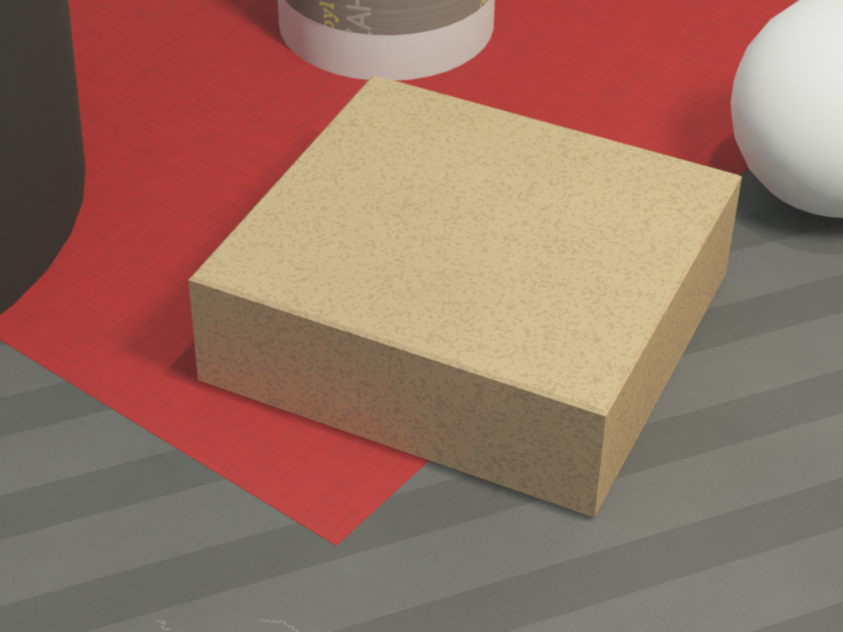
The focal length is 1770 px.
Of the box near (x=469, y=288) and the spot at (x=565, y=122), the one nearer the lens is the box near (x=469, y=288).
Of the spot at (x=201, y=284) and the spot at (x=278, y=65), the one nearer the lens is the spot at (x=201, y=284).
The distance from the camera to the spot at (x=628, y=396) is 369 mm.
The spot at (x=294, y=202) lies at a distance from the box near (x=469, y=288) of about 50 mm.
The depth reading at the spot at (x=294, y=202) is 404 mm.
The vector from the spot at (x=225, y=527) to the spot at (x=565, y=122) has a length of 171 mm.
